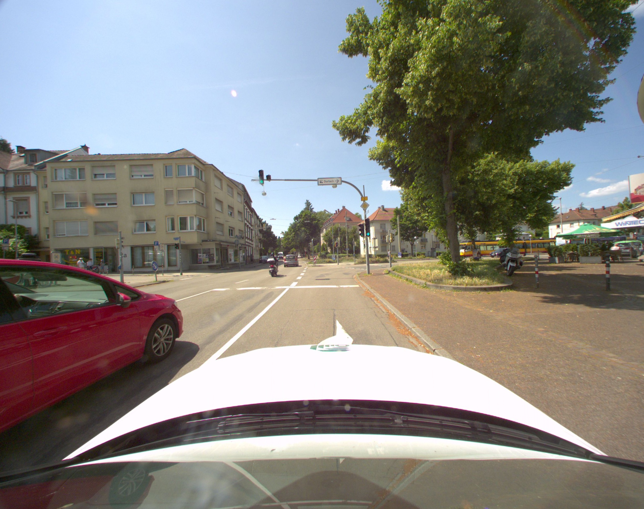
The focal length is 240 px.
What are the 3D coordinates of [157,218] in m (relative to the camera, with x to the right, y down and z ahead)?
(-18.18, -3.65, 25.92)

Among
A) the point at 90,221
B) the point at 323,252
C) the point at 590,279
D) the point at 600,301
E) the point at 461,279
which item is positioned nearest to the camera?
the point at 600,301

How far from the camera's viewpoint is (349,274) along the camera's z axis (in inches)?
655

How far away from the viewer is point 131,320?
3.00m

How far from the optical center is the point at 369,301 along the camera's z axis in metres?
7.26

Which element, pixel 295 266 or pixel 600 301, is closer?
pixel 600 301

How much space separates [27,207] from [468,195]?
150 ft

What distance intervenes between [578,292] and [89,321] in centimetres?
1022

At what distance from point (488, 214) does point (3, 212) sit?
48818 millimetres

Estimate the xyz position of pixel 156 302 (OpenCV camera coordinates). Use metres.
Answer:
(-2.50, 0.72, 3.55)

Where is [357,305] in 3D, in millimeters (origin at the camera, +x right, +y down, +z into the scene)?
(870, 1461, 6856)

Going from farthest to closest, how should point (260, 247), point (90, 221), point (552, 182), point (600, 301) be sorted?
point (260, 247) > point (90, 221) > point (552, 182) > point (600, 301)

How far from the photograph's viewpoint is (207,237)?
93.4ft

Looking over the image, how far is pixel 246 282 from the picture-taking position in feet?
43.6

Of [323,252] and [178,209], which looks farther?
[323,252]

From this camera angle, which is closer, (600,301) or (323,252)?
(600,301)

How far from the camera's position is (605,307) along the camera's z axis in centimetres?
496

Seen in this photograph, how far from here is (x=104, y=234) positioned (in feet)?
84.9

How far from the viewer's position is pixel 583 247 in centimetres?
1679

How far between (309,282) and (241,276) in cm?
685

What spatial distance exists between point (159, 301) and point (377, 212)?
66051 mm

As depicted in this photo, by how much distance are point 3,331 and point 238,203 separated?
129 ft

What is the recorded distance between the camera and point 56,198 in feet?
84.6
